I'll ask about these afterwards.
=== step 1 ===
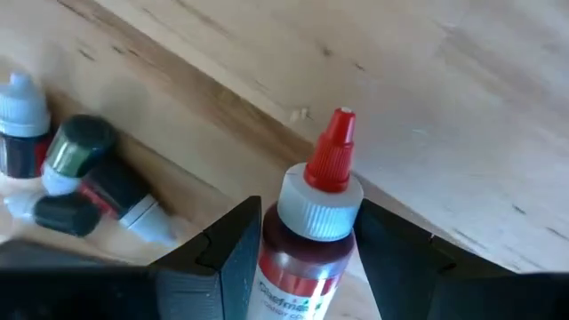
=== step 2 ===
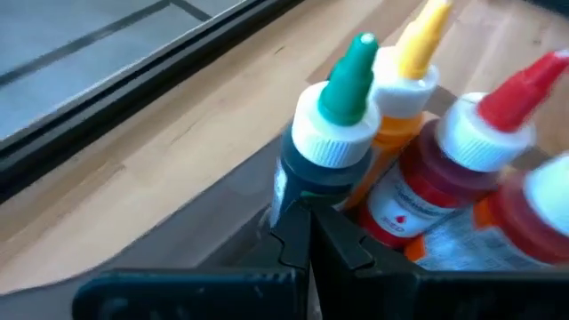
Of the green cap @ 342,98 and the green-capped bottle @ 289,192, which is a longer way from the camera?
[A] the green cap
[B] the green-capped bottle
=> B
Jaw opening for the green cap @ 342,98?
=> 1.2 centimetres
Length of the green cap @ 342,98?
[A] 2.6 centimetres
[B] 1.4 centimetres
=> A
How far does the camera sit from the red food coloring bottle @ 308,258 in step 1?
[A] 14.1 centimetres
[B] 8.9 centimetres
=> B
